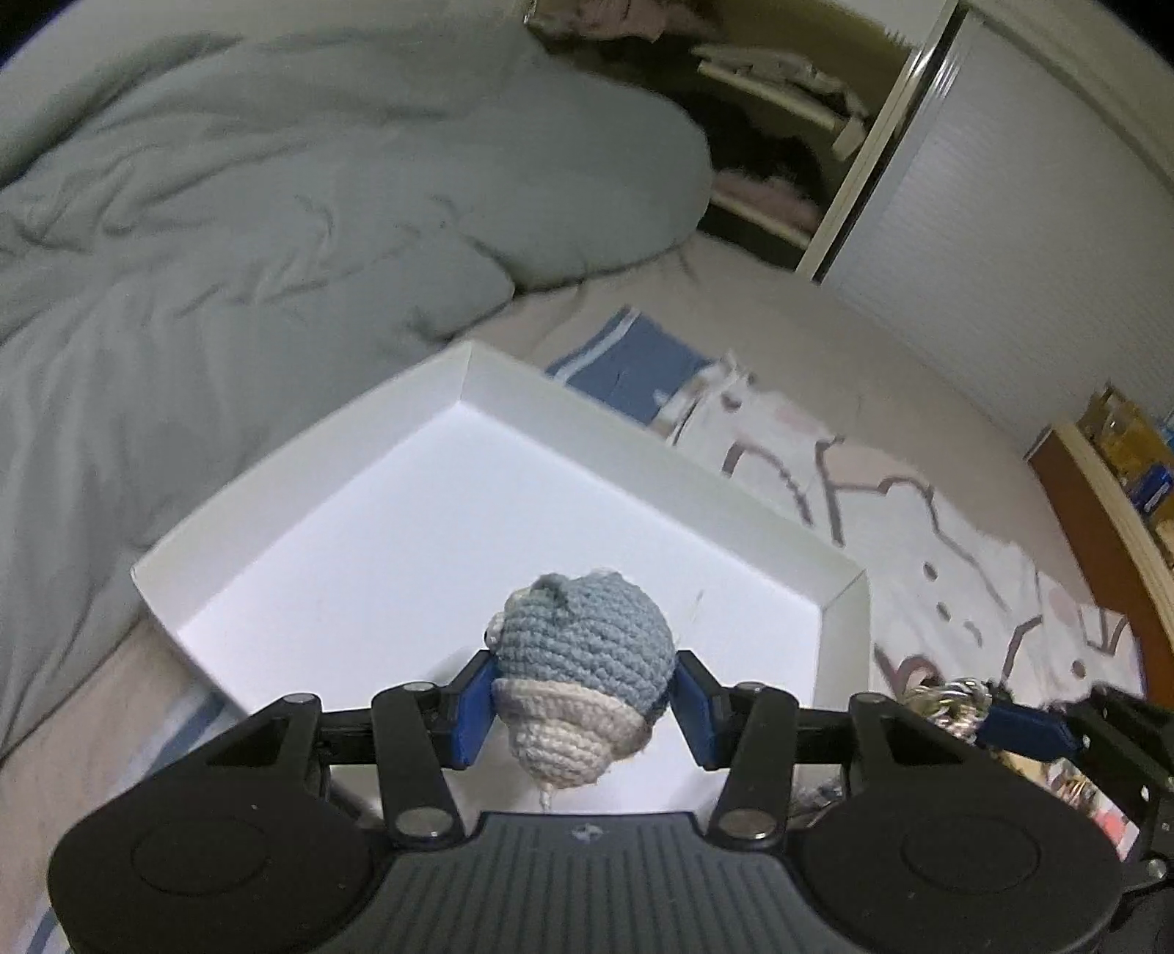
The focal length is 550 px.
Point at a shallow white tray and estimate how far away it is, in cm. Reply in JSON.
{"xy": [660, 456], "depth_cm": 34.1}
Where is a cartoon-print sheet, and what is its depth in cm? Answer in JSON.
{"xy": [916, 529], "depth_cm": 47.1}
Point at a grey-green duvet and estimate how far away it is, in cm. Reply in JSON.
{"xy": [243, 219], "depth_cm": 26.8}
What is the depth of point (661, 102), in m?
0.741
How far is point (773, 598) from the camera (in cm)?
34.4
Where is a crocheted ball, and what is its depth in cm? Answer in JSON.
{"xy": [579, 682], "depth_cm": 12.6}
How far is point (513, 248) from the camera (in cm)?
44.5
